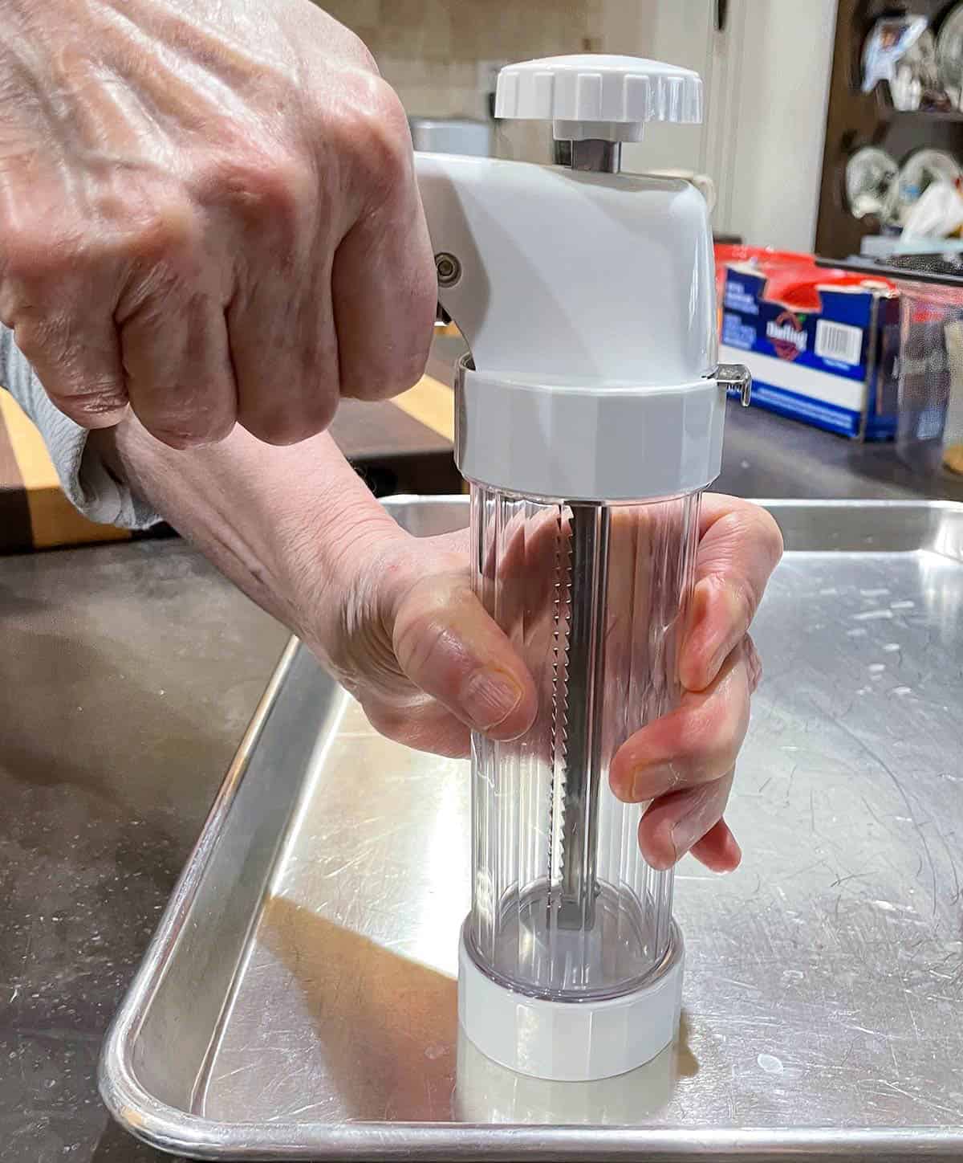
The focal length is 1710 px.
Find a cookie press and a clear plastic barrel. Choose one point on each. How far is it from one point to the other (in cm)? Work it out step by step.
Cookie press: pixel (576, 544), depth ≈ 45.5 cm
Clear plastic barrel: pixel (560, 768), depth ≈ 48.3 cm
Offset across the image ≈ 6.3 cm
Depth offset = 48.3 - 45.5 = 2.8 cm
Distance = √(offset across the image² + depth offset²) = √(6.3² + 2.8²) = 6.9 cm
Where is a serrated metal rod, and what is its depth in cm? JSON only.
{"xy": [583, 714], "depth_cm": 47.4}
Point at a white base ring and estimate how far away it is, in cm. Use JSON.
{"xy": [571, 1022], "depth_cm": 47.9}
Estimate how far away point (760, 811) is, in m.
0.626
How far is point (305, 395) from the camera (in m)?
0.427
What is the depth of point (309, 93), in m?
0.389
